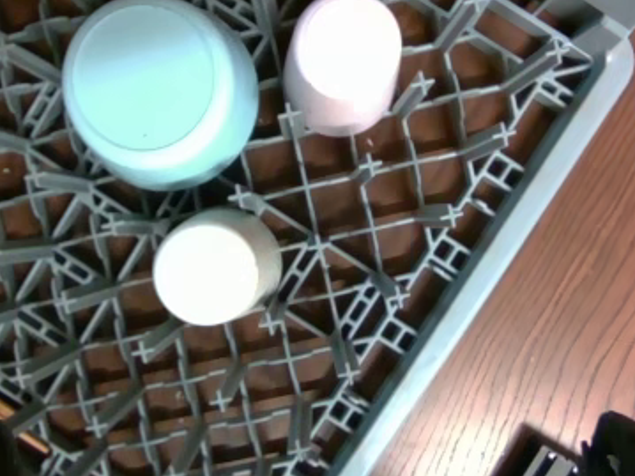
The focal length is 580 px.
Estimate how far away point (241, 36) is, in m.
0.397
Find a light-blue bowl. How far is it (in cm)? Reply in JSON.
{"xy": [158, 73], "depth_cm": 31.9}
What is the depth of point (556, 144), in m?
0.385
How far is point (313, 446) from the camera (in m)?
0.413
